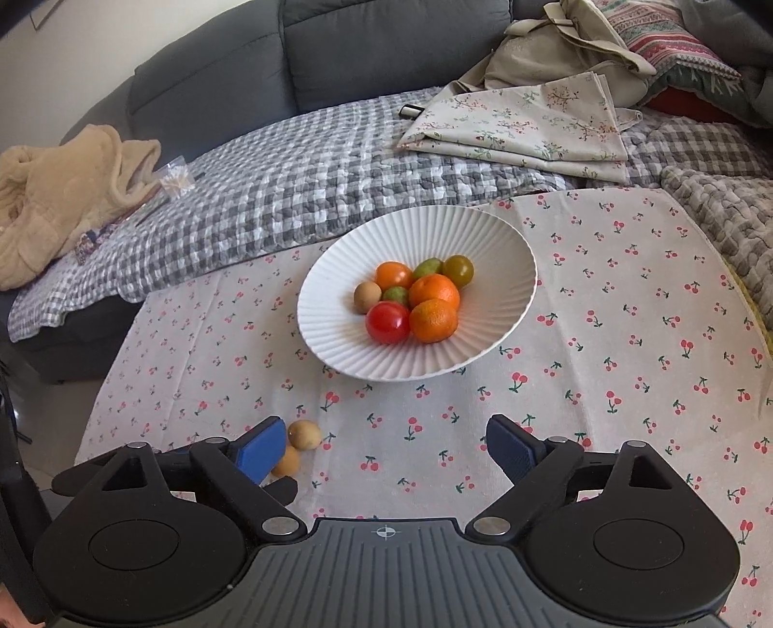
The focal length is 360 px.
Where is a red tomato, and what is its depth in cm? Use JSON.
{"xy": [388, 321], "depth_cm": 28.5}
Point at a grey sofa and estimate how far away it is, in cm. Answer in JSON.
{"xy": [338, 53], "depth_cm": 67.5}
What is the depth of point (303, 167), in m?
0.489
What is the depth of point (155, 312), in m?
0.490
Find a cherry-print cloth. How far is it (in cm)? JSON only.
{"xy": [627, 313], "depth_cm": 26.8}
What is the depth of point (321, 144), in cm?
54.9
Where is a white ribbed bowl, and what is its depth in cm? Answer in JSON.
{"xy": [338, 348], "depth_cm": 29.7}
